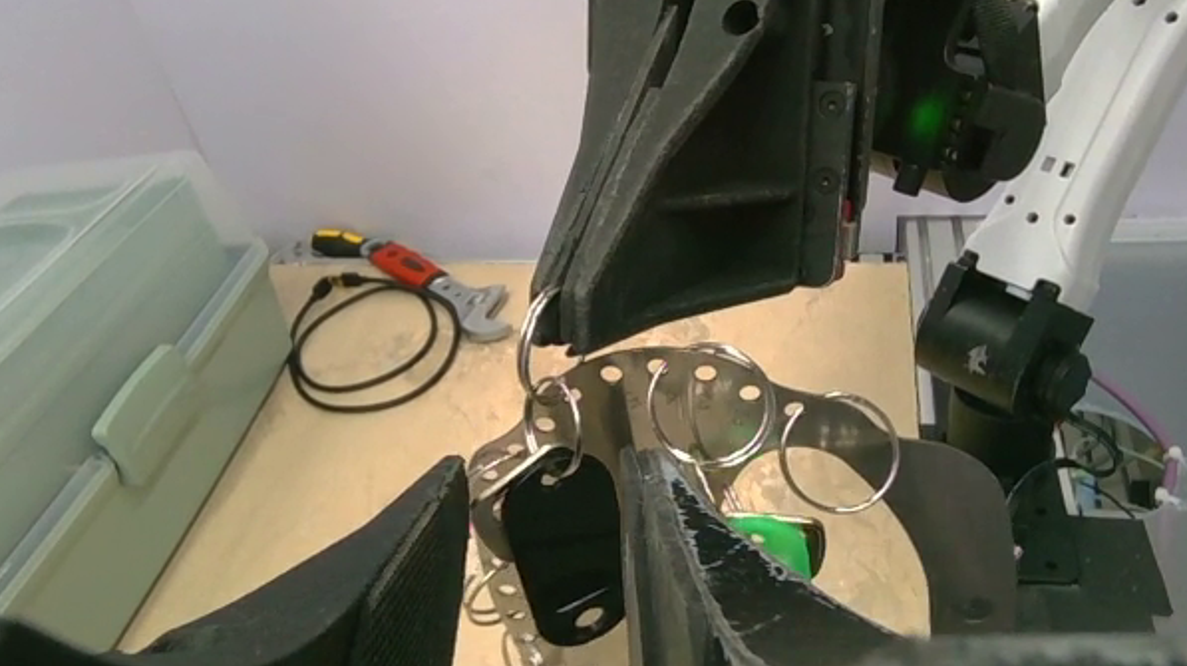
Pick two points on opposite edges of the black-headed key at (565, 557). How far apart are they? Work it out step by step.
True span ≈ 3.5 cm
Endpoints: (549, 451), (579, 646)
Span in the image = √((579 − 549)² + (646 − 451)²) = 197 px
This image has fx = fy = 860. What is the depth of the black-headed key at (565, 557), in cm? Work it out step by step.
Depth = focal length × true span / span in the image = 860 × 3.5 / 197 = 15.3 cm
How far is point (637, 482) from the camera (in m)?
0.131
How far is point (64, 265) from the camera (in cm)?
56.3
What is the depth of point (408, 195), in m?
0.914
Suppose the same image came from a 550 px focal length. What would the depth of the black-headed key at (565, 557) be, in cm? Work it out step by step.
Depth = focal length × true span / span in the image = 550 × 3.5 / 197 = 9.8 cm
